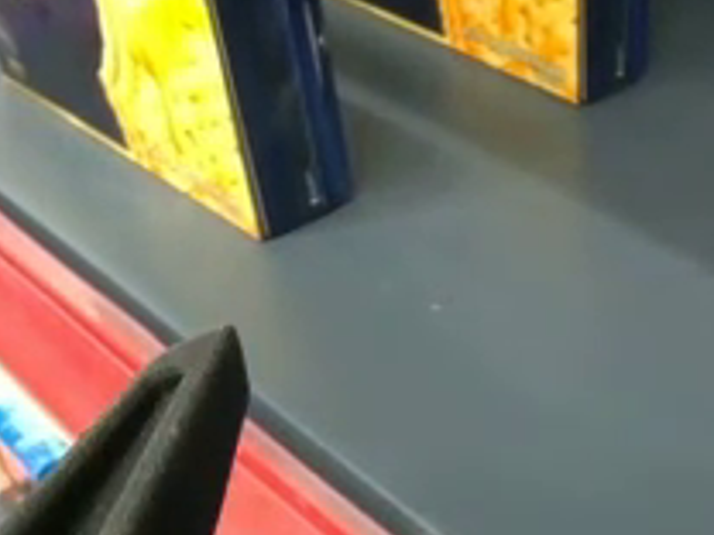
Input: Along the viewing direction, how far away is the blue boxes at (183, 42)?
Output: about 0.345 m
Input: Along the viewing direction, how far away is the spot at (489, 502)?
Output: about 0.266 m
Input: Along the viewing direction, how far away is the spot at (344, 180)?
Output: about 0.371 m
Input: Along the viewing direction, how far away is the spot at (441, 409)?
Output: about 0.293 m
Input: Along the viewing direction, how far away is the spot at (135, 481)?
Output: about 0.104 m
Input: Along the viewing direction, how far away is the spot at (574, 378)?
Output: about 0.294 m
